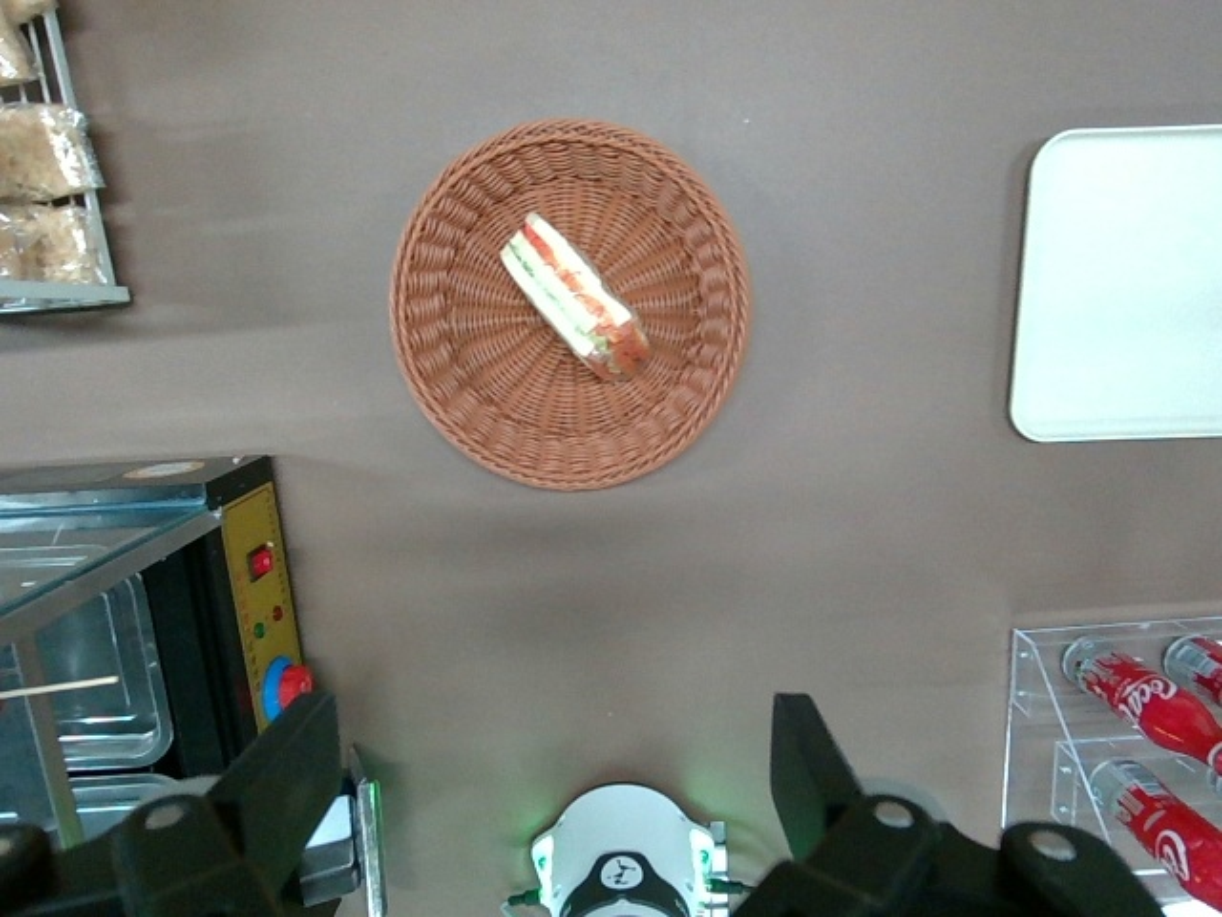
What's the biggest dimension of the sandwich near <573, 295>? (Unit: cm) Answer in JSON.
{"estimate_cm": 15}

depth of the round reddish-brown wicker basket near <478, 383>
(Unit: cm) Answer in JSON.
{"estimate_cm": 65}

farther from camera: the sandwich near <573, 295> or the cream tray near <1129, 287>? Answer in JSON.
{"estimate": "cream tray"}

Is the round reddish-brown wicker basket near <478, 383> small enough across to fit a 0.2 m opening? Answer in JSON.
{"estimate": false}

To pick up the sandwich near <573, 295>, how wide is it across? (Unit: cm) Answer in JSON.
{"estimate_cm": 5}

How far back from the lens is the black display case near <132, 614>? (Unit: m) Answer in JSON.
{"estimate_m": 0.60}

